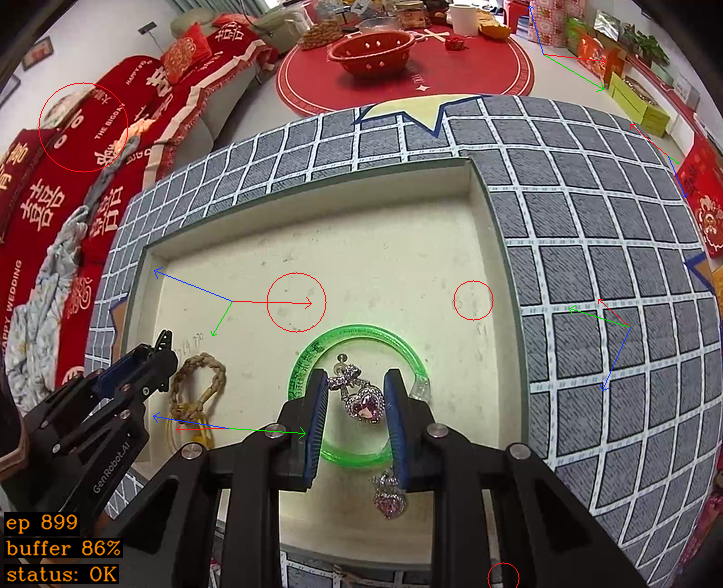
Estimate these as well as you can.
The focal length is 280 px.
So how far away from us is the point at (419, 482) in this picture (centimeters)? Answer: 6.5cm
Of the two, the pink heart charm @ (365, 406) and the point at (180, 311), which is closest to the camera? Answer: the pink heart charm @ (365, 406)
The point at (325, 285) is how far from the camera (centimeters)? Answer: 17.0cm
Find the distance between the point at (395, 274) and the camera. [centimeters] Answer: 15.9cm
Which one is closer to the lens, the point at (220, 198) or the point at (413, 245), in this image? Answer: the point at (413, 245)
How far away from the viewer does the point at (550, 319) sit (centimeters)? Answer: 12.7cm
